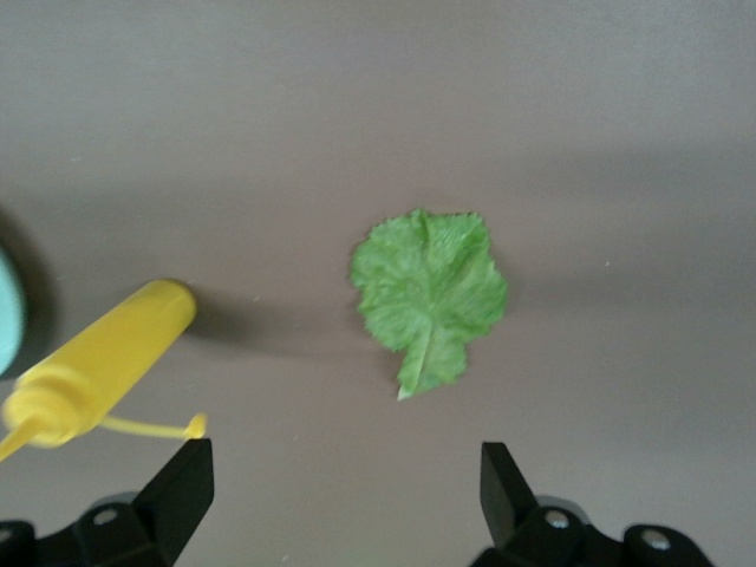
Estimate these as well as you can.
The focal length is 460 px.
Input: With a horizontal ruler's zero at the left edge of the photo, which has the smaller reading, the yellow squeeze bottle seen at (64, 396) or the lettuce leaf seen at (429, 282)?
Output: The yellow squeeze bottle.
Input: Which of the yellow squeeze bottle seen at (64, 396) or the lettuce leaf seen at (429, 282) does not have the other one to its left, from the camera's view?
Output: The yellow squeeze bottle.
